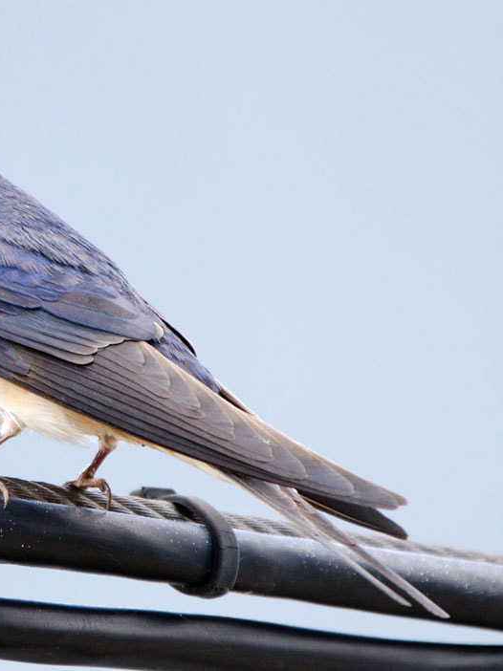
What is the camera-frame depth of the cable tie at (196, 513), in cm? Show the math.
Edges: (171, 488), (220, 597)
Actual span across the line of sight ≈ 2.2 cm
Apparent span = √((220 - 171)² + (597 - 488)²) = 120 px
Focal length ≈ 18330 px
Distance from the camera = focal length · actual span / apparent span = 18330 · 2.2 / 120 = 336.1 cm
